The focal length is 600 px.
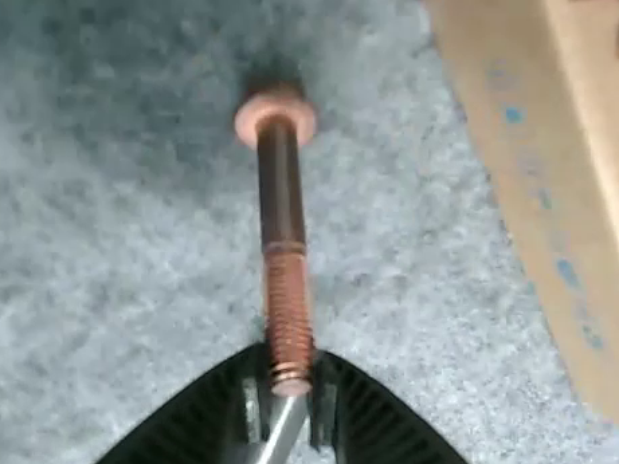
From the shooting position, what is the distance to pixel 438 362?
18.0 centimetres

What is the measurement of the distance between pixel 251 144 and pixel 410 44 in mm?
48

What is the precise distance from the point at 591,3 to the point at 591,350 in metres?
0.095

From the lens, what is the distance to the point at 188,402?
0.342ft

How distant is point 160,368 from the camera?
16.0 centimetres

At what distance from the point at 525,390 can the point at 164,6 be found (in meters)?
0.152

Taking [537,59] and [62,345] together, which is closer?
[537,59]

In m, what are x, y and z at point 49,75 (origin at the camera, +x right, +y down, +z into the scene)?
(-0.058, -0.035, 0.139)

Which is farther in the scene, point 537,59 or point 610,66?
point 610,66

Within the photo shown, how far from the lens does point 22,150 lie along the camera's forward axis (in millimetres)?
141

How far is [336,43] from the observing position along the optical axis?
0.152m

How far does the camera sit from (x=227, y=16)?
0.144 m

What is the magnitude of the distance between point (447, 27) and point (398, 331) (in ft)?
0.274

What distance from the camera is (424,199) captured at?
0.167 metres

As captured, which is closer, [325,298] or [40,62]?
[40,62]

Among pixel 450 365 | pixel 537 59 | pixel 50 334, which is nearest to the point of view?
pixel 537 59

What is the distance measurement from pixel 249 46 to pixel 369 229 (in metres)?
0.057

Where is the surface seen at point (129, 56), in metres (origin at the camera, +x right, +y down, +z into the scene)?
(-0.041, -0.040, 0.141)

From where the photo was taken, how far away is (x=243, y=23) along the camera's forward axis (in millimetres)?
145

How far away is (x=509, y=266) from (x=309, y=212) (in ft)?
0.212

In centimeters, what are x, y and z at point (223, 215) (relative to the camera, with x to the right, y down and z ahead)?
(-2.2, -0.4, 15.5)

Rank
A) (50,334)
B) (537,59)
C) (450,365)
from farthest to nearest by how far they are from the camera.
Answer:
1. (450,365)
2. (50,334)
3. (537,59)

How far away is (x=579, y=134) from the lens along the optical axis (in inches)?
4.70
